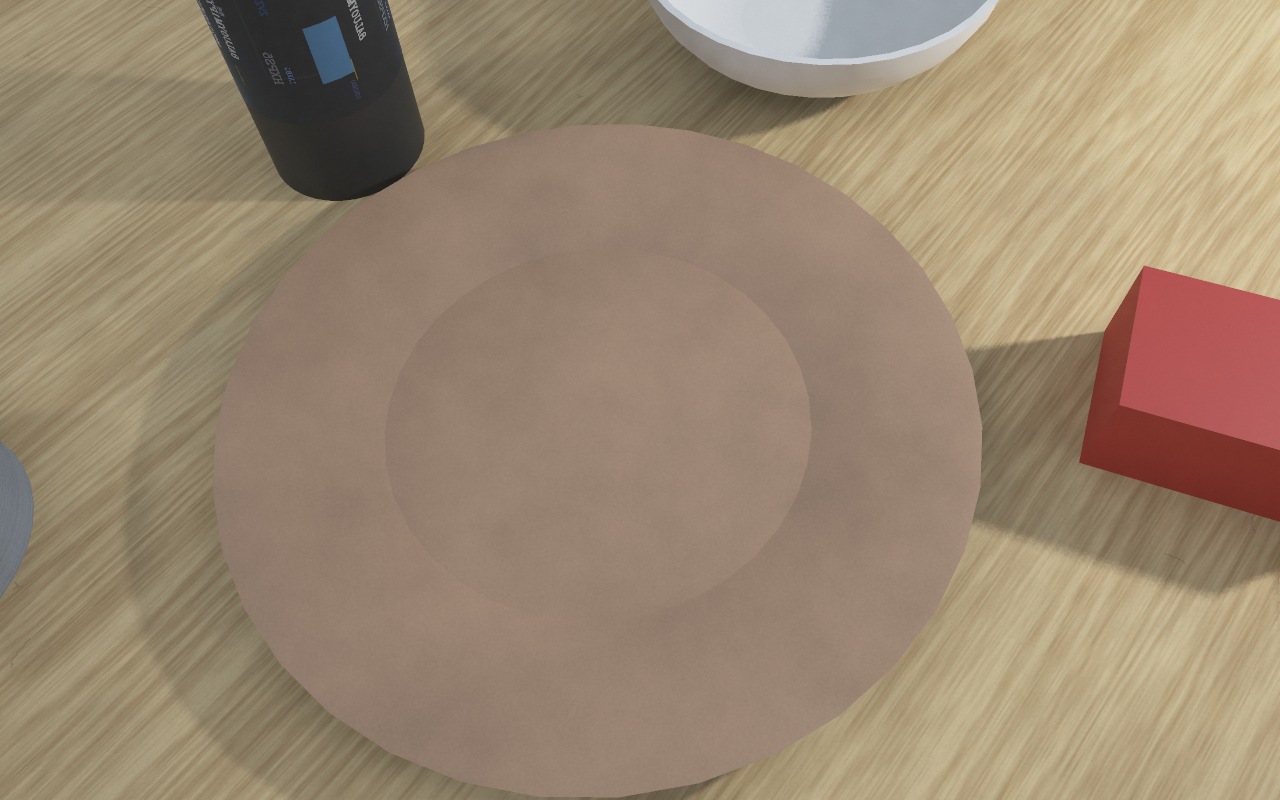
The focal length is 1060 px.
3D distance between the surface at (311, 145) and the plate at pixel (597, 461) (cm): 15.8
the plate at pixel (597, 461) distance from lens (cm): 34.2
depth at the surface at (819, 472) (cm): 33.5
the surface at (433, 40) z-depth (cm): 45.2
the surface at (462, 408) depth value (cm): 35.4
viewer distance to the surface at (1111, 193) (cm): 39.6
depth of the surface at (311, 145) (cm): 38.2
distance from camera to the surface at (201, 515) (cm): 34.1
